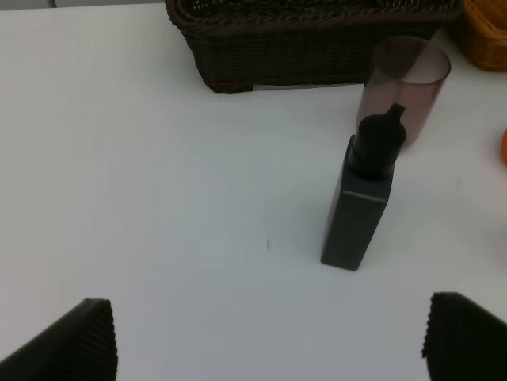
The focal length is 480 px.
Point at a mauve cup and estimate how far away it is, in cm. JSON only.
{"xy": [410, 67], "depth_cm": 46.3}
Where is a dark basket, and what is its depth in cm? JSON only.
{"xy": [245, 43], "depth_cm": 46.8}
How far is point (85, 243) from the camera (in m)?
0.413
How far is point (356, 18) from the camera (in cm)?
44.8
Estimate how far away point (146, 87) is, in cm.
53.4
